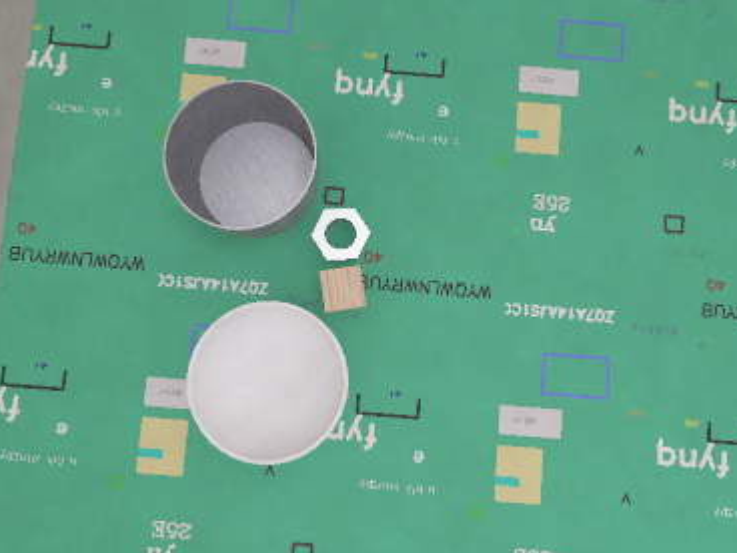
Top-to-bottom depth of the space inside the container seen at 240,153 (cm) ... 8.2
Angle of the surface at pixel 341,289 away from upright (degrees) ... 90
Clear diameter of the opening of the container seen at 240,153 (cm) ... 10.0
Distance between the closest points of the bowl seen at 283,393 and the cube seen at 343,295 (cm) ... 0.7
